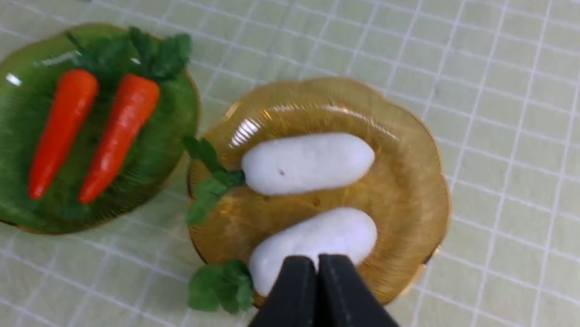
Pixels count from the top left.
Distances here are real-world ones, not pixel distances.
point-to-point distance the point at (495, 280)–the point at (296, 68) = 309 mm.
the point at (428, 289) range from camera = 516 mm.
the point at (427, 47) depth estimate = 644 mm.
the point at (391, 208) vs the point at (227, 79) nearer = The point at (391, 208).
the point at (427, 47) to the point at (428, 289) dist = 281 mm.
